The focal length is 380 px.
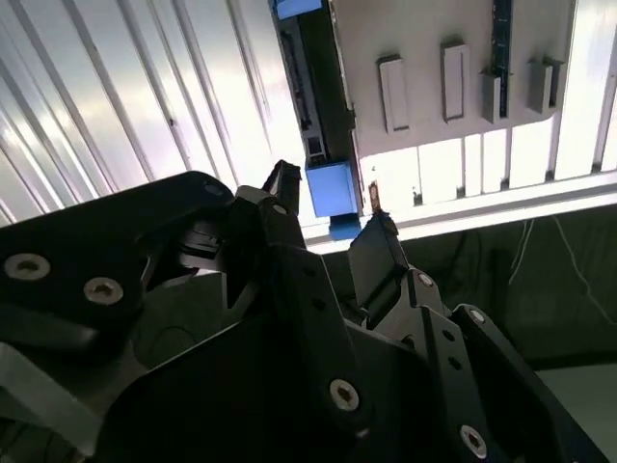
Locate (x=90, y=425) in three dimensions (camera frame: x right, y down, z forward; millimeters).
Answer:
(-33, 30, 57)

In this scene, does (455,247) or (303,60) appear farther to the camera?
(455,247)

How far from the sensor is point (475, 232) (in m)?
1.320

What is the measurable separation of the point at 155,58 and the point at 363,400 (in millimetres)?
317

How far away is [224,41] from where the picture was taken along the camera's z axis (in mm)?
294

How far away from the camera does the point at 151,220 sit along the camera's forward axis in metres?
0.084

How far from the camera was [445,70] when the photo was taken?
286 millimetres

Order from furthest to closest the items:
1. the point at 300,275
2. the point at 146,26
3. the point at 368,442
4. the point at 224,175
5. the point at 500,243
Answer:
the point at 500,243
the point at 224,175
the point at 146,26
the point at 300,275
the point at 368,442

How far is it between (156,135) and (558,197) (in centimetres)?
37.4

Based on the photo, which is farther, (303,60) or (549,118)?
(549,118)

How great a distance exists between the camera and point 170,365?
0.209 feet

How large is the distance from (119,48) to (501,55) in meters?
0.289

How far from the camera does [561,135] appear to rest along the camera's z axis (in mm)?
325

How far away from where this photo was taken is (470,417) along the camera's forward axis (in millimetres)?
71

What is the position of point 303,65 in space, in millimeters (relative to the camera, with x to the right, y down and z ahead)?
(-1, -68, 157)

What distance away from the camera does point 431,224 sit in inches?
14.82

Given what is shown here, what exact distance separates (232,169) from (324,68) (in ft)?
0.686

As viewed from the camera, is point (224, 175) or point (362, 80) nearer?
point (362, 80)

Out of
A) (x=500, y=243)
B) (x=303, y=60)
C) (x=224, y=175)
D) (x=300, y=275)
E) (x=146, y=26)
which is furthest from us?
(x=500, y=243)

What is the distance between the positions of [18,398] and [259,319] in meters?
0.042

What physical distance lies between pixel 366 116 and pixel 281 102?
7.1cm

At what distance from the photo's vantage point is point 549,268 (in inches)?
55.12

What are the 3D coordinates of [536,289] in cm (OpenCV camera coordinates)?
(88.0, 23.0, 145.3)
